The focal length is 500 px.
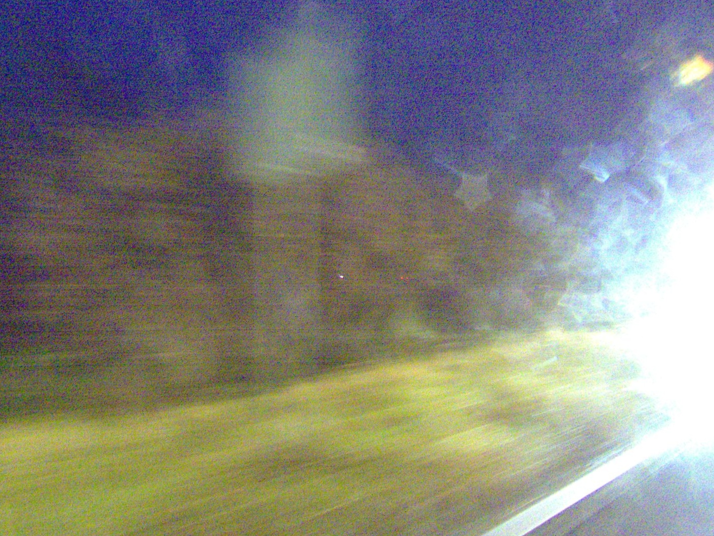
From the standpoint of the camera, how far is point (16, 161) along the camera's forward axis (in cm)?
810

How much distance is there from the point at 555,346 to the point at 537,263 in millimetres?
5458

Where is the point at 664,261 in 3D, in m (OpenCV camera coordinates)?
(46.70, -0.89, 77.27)

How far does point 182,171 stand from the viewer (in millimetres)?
7016

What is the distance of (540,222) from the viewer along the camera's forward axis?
45.5 ft

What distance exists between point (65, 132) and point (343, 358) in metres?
6.76

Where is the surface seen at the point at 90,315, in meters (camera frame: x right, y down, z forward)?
(-2.66, 0.46, 4.94)

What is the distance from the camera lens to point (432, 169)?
1176cm

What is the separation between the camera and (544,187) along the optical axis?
12446mm

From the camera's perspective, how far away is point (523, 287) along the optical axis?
14.3 metres

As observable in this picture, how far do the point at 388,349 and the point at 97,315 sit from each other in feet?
20.1

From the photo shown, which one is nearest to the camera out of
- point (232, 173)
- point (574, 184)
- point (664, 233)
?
point (232, 173)

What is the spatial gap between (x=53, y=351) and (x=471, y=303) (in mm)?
11548

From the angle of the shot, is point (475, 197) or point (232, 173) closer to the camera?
point (232, 173)

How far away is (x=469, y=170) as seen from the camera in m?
13.7

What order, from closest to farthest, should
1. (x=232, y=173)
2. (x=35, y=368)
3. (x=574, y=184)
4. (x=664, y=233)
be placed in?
1. (x=35, y=368)
2. (x=232, y=173)
3. (x=574, y=184)
4. (x=664, y=233)

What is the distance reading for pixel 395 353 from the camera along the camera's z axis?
30.8 feet

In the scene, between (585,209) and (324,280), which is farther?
(585,209)

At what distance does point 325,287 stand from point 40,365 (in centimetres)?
443

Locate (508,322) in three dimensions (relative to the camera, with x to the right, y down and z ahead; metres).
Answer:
(4.01, 1.39, 13.35)

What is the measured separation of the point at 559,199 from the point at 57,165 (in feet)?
42.8

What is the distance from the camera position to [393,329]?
10.5m

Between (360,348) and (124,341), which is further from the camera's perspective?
(360,348)
